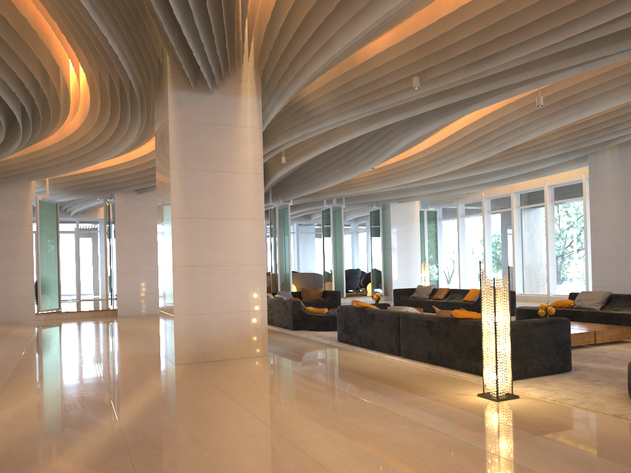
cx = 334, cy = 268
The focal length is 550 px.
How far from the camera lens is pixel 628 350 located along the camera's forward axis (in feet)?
23.1

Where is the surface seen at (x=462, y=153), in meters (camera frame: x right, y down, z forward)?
(2.85, -2.54, 12.15)

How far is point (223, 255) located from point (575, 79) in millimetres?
5778

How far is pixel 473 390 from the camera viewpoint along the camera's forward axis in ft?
16.6

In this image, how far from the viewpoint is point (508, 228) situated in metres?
18.0

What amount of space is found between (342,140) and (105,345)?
5490 millimetres

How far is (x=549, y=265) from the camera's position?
16.3m

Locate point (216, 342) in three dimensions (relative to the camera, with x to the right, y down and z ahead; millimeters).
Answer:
(-1553, 977, 7200)

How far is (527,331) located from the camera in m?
5.42

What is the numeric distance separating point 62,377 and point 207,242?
2.35 metres

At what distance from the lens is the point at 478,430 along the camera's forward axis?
382 centimetres

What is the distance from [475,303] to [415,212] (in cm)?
848

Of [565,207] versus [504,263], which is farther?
[504,263]

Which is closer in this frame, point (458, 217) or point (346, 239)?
point (458, 217)

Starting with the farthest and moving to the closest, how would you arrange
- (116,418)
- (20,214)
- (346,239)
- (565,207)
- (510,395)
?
(346,239) → (565,207) → (20,214) → (510,395) → (116,418)

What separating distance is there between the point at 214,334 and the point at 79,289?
17110 millimetres

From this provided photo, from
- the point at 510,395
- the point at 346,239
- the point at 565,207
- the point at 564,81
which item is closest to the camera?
the point at 510,395

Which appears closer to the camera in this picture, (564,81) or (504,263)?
(564,81)

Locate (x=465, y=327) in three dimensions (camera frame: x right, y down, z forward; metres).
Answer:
(1.39, 0.63, 5.80)

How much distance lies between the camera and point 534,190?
1691 centimetres

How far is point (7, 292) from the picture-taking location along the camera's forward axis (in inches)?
578

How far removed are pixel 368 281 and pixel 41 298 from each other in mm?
12911

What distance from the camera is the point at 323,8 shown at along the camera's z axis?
18.0 ft
